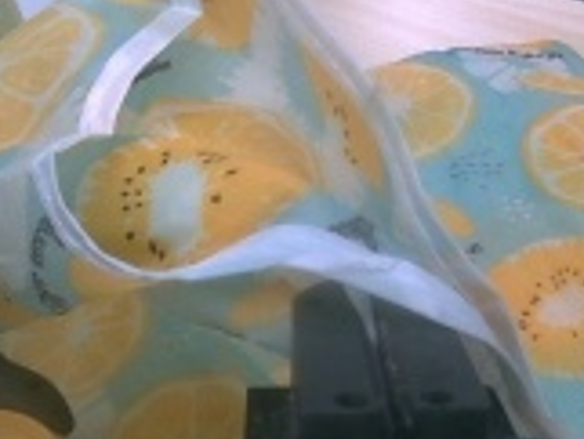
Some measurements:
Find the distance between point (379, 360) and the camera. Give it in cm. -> Around 9 cm.
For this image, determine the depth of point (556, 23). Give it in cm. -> It's roughly 34 cm from the lens.
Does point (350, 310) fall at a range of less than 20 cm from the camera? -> yes
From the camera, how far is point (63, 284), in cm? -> That's 16 cm.
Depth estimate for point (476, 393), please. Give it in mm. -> About 83 mm.
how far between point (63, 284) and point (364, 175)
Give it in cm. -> Somewhere around 6 cm.
